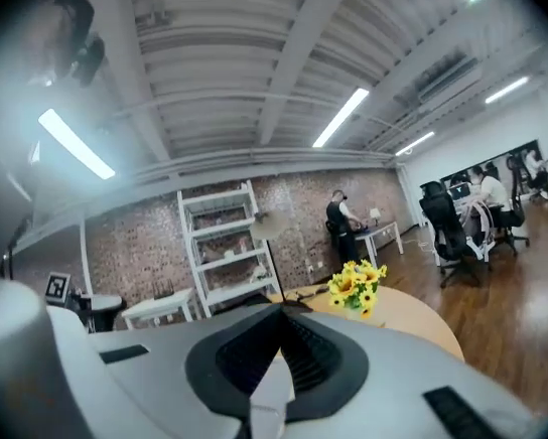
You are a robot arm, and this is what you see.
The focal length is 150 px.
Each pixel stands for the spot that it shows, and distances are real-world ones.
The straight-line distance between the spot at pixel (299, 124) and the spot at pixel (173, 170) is two hundred thirty-five centimetres.
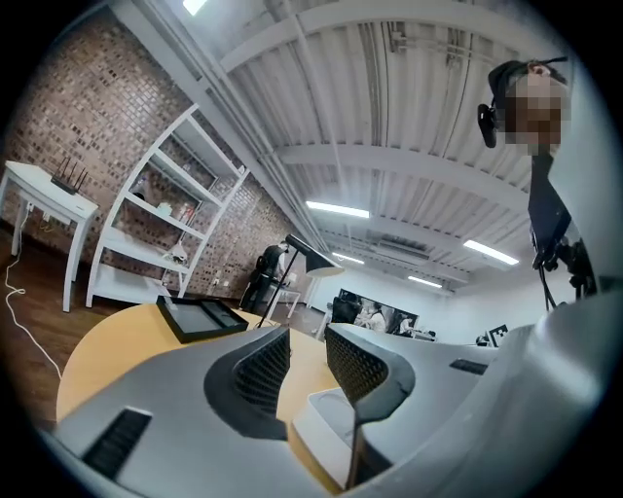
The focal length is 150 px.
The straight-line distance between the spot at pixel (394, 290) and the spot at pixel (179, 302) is five hundred forty-eight centimetres.
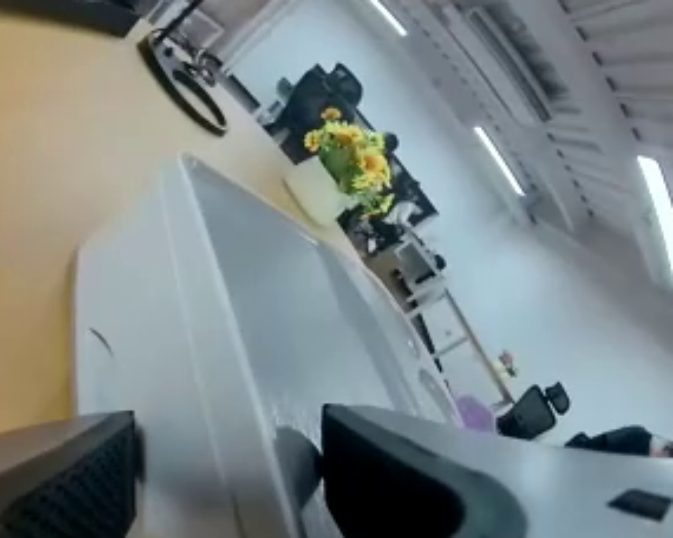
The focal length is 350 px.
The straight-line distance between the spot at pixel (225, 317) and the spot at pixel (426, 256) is five hundred sixty-two centimetres.
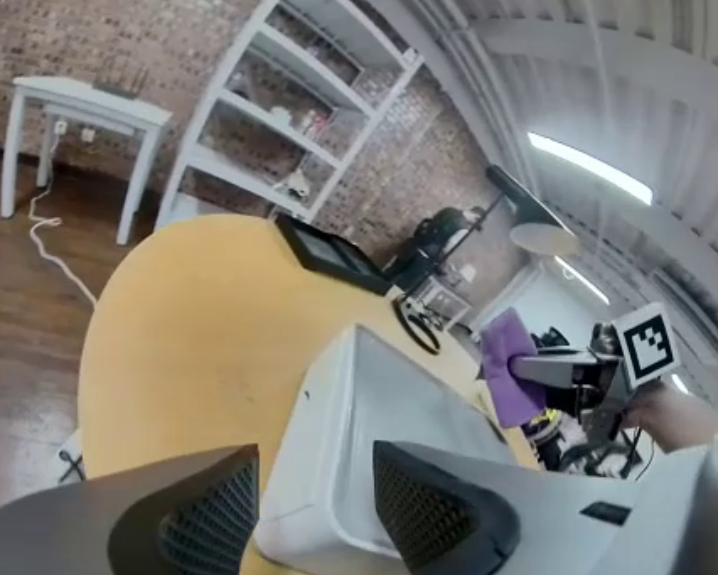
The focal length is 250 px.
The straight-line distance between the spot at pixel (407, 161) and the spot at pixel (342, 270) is two hundred fifty-eight centimetres.
